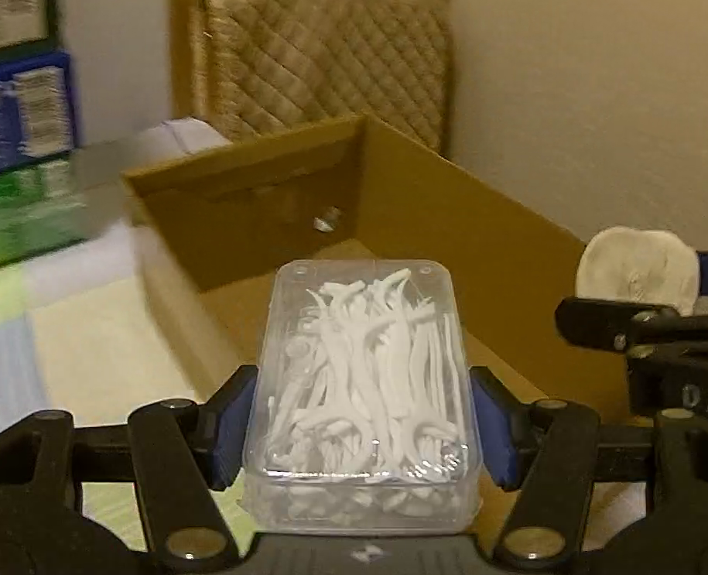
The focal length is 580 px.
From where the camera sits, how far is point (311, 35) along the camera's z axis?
0.72 metres

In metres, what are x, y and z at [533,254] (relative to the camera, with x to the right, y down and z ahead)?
(0.119, -0.021, 0.371)

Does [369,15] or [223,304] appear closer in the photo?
[223,304]

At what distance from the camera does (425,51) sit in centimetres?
84.6

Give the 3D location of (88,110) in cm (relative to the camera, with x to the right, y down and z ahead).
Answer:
(-61.0, -39.3, 117.4)

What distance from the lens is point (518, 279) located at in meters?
0.39

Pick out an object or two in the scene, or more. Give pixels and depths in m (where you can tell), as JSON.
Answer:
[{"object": "clear floss-pick case", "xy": [361, 389]}, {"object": "open cardboard box", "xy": [458, 211], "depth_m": 0.419}]

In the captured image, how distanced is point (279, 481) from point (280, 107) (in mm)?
688

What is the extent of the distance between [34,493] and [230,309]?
39.7 cm

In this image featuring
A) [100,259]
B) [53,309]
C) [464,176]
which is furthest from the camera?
[100,259]

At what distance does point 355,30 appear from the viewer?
2.491 ft

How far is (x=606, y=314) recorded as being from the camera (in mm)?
189

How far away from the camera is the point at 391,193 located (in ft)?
1.58

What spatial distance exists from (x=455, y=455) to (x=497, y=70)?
0.89 m

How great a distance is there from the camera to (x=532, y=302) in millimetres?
389

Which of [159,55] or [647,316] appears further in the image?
[159,55]

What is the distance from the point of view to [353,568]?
0.06 meters

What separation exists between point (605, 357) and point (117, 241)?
437mm
